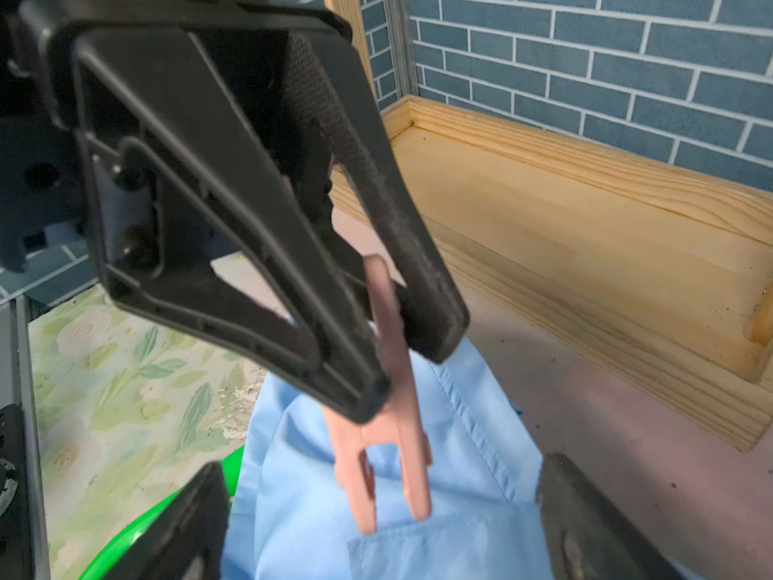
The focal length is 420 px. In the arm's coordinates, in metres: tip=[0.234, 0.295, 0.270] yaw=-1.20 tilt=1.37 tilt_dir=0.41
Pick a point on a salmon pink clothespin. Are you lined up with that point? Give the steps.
Salmon pink clothespin: at (393, 430)
Where the gripper would land if lowered straight down: (376, 475)
Gap right in the image ≈ 0.006 m
Gap up in the image ≈ 0.004 m
Image right, in the arm's axes = (cos(yaw), sin(yaw)) = (cos(-1.20), sin(-1.20)) = (0.362, -0.932)
Image up, in the arm's axes = (-sin(yaw), cos(yaw)) = (0.932, 0.362)
Move = gap right × image right + gap up × image up = 0.006 × (0.362, -0.932) + 0.004 × (0.932, 0.362) = (0.006, -0.004) m
Target = tip + move = (0.234, 0.295) + (0.006, -0.004) = (0.240, 0.291) m
Length of the move = √(0.006² + (-0.004)²) = 0.007 m
Lined up (within 0.02 m)? 0.007 < 0.02, so yes
